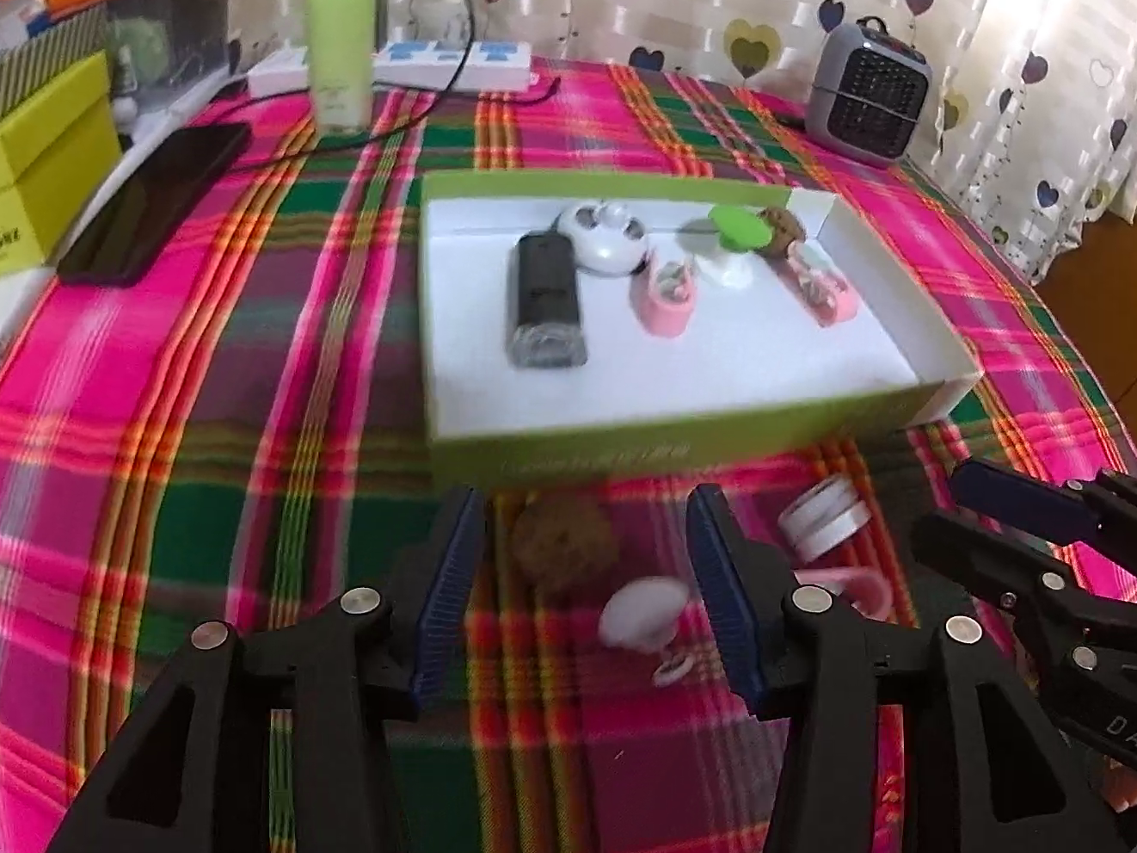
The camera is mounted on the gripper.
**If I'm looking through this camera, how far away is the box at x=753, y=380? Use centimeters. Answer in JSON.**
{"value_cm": 21.8}

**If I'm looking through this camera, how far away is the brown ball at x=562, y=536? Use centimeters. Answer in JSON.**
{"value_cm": 13.8}

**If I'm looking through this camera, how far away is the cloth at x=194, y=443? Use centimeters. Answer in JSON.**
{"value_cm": 15.5}

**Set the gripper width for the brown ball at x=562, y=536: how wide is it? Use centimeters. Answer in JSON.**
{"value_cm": 2.9}

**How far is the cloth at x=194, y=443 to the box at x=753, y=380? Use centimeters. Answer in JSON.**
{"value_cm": 22.5}

